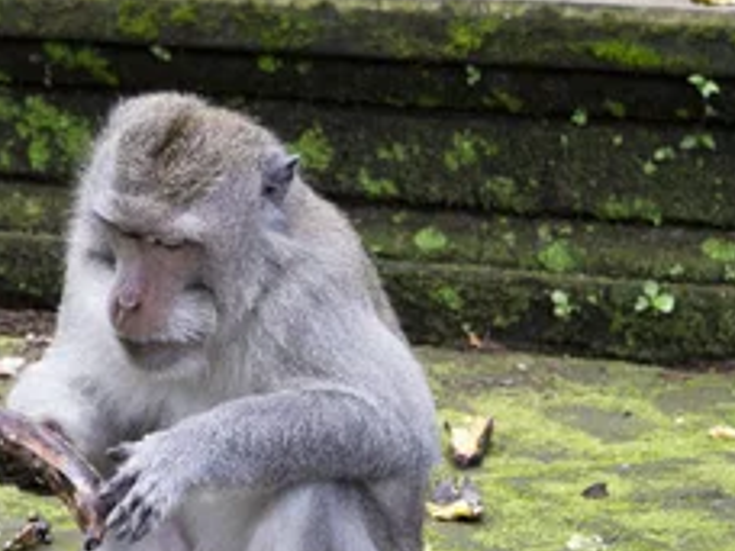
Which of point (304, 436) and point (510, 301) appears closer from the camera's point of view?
point (304, 436)

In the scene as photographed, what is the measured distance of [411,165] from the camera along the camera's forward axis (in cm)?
710

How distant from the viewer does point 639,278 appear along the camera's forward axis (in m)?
7.00

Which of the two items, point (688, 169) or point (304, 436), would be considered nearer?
point (304, 436)

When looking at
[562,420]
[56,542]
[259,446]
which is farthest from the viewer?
[562,420]

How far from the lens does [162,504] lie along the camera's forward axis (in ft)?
13.8

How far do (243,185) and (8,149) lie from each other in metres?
3.11

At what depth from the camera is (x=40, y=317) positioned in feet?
23.9

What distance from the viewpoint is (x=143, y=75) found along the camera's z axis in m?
7.21

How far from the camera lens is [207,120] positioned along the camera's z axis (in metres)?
4.37

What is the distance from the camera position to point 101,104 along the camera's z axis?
726 centimetres

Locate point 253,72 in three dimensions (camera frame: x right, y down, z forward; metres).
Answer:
(-0.28, -0.50, 7.11)

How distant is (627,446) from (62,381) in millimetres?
1994

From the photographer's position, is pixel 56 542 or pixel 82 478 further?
pixel 56 542

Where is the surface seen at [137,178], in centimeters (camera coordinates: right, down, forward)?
(-34, -14, 426)

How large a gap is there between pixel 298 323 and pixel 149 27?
9.10 feet

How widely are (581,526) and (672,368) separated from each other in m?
1.36

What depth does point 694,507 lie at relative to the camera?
230 inches

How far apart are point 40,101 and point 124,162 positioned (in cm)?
308

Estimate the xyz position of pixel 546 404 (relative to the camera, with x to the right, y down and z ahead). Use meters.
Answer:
(0.41, 0.30, 6.61)

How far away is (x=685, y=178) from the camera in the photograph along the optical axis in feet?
22.9

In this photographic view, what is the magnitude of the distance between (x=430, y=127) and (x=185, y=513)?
8.62 ft

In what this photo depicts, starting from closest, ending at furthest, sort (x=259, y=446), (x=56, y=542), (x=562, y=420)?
(x=259, y=446), (x=56, y=542), (x=562, y=420)
